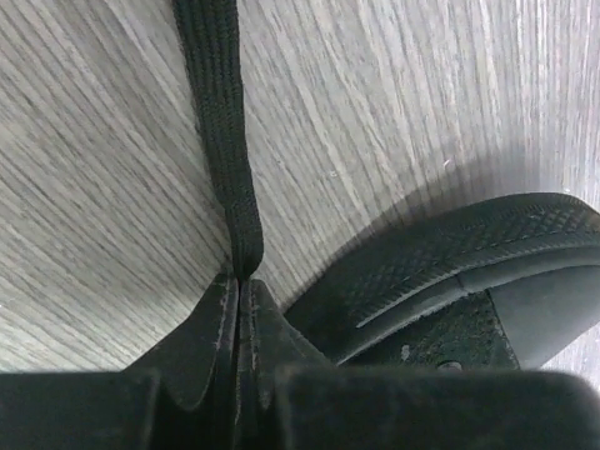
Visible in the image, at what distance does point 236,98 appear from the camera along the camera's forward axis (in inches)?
4.52

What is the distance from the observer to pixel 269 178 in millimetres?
135

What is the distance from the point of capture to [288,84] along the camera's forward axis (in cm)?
12.2

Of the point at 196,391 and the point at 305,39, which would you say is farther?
the point at 305,39

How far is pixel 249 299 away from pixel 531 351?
0.303 feet

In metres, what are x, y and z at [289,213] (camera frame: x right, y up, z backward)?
(-0.003, 0.003, -0.147)

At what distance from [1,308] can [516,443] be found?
0.115m

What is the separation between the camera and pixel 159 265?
13.3cm

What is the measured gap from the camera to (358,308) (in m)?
0.151

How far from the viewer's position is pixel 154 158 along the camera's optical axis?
115mm

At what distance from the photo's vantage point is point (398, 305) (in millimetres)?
149

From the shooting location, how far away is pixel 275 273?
0.158 metres

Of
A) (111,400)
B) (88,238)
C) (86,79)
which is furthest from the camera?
(88,238)

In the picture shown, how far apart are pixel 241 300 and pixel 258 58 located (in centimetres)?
5.5

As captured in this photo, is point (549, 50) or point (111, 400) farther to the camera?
point (549, 50)

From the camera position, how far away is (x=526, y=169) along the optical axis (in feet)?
0.641

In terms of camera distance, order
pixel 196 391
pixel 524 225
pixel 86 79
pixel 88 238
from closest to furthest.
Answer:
pixel 196 391 < pixel 86 79 < pixel 88 238 < pixel 524 225

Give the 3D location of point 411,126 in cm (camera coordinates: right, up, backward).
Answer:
(3.0, 2.7, -15.1)

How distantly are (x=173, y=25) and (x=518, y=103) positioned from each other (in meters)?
0.114

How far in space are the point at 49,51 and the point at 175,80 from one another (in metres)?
0.025

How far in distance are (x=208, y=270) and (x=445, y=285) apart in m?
0.063

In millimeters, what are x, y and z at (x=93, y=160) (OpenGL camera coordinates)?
(-43, 13, -107)

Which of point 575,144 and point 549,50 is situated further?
point 575,144
